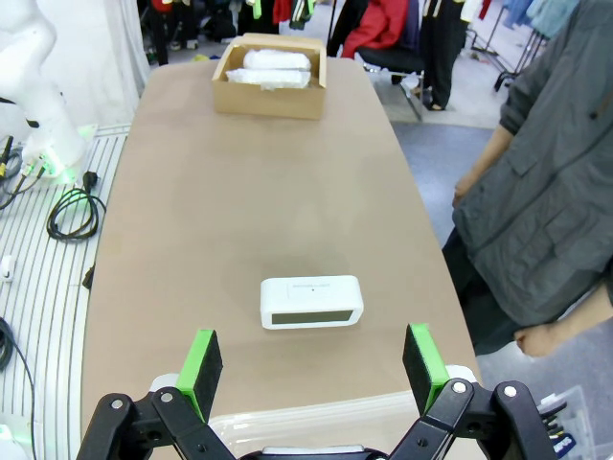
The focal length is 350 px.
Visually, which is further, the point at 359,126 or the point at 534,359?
the point at 534,359

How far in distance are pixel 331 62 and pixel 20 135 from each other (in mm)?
1594

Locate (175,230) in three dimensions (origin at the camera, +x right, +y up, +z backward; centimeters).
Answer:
(-22.2, 1.2, -56.3)

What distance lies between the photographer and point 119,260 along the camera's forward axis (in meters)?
0.522

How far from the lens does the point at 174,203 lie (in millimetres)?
593

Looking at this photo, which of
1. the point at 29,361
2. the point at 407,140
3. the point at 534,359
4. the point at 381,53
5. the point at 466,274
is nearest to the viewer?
the point at 29,361

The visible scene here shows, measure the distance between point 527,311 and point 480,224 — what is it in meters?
0.210

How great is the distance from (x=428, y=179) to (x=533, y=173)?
152.9 cm

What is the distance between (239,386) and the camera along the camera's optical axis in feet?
1.433

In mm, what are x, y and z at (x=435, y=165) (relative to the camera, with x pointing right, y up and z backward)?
(815, 459, -2094)

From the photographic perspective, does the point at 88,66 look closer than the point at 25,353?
No

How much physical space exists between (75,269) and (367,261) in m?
0.608

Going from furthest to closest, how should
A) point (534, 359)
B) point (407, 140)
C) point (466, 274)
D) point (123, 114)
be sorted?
point (407, 140) → point (123, 114) → point (534, 359) → point (466, 274)

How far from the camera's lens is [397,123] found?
7.537ft

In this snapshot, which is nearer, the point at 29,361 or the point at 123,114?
the point at 29,361

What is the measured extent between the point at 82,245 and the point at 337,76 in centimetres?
76.7

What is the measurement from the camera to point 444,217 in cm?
186.9

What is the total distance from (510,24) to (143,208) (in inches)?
148.19

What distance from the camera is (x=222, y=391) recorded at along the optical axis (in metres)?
0.430

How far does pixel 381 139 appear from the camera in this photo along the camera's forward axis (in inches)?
29.01

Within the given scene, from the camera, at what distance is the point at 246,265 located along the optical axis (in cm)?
54.0

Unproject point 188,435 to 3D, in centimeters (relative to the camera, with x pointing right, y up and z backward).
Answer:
(-3.0, -5.1, -7.6)

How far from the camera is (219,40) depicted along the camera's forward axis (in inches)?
103.26
